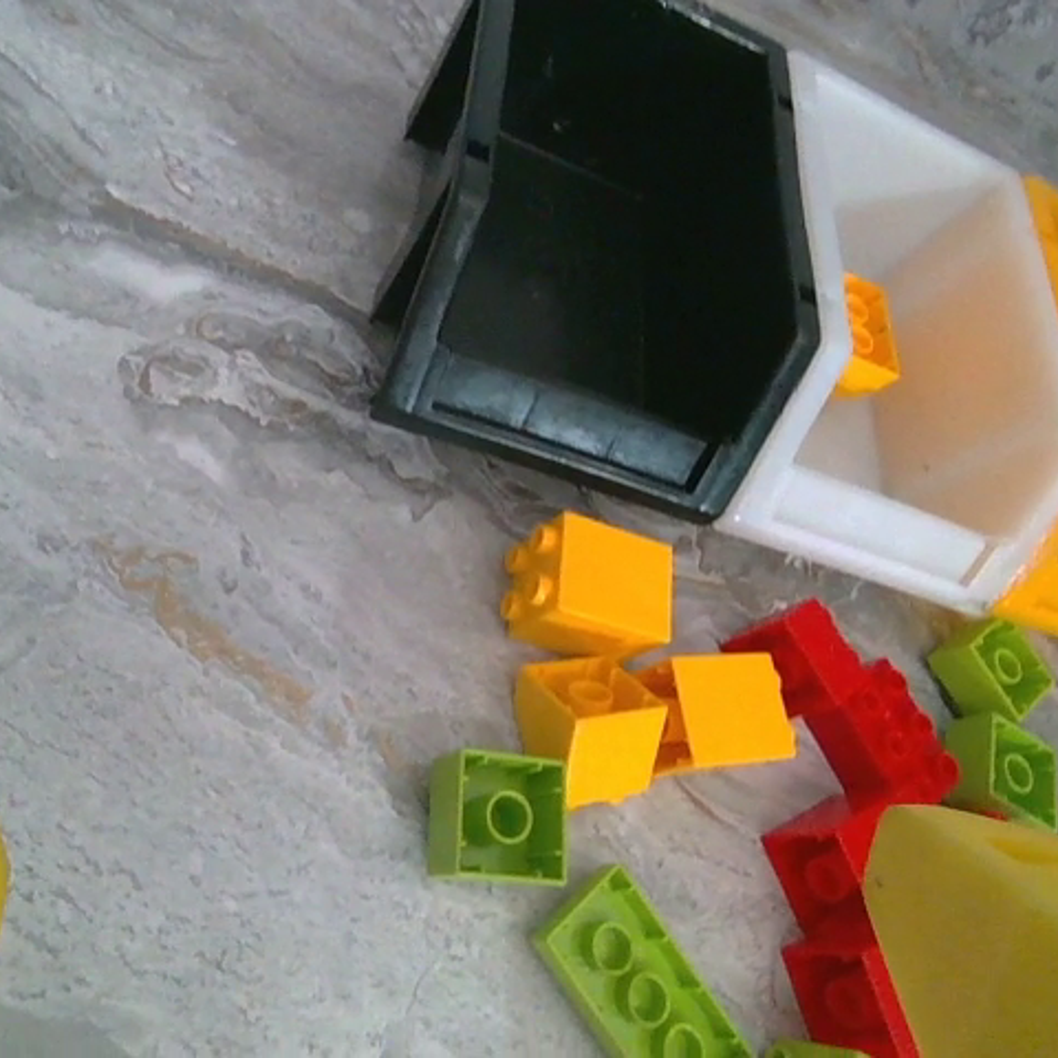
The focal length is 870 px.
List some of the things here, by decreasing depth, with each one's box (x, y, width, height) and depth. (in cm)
- orange toy brick: [835, 276, 64, 121]; 35.1 cm
- black plastic bin: [373, 0, 447, 522]; 34.5 cm
- green toy brick: [928, 619, 126, 104]; 32.0 cm
- red toy brick: [805, 661, 154, 144]; 28.4 cm
- red toy brick: [721, 600, 143, 116]; 27.2 cm
- red toy brick: [763, 796, 125, 136]; 25.9 cm
- orange toy brick: [637, 652, 159, 124]; 25.1 cm
- orange toy brick: [500, 514, 172, 143]; 24.8 cm
- orange toy brick: [516, 659, 152, 150]; 24.5 cm
- red toy brick: [782, 915, 137, 143]; 24.3 cm
- green toy brick: [533, 866, 219, 192]; 23.4 cm
- green toy brick: [430, 749, 136, 137]; 23.2 cm

